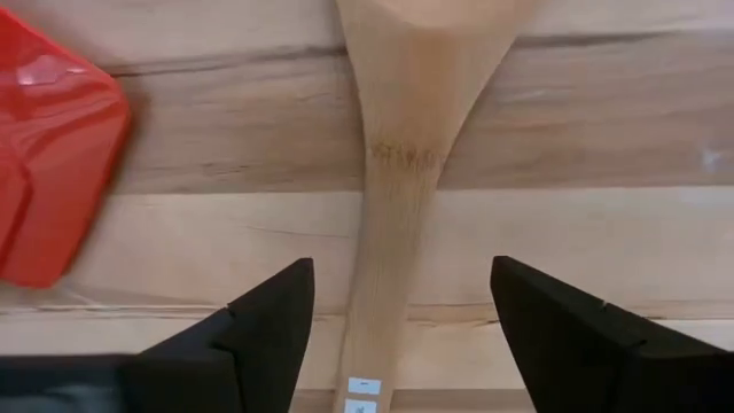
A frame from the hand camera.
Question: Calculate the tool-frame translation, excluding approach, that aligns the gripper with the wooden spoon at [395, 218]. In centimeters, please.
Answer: 0.3 centimetres to the left / 0.8 centimetres up

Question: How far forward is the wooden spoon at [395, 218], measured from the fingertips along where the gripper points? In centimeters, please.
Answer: 2.0 centimetres

